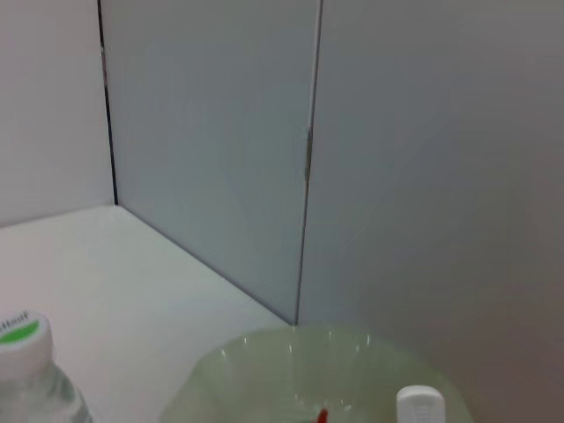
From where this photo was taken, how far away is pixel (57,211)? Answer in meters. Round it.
0.77 meters
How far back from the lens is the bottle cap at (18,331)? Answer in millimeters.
240 millimeters
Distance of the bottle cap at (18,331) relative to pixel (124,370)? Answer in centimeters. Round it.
26 centimeters
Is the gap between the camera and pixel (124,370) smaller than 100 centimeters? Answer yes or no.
yes
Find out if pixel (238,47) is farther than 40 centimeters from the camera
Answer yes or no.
yes
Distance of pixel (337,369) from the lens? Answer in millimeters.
451 millimeters
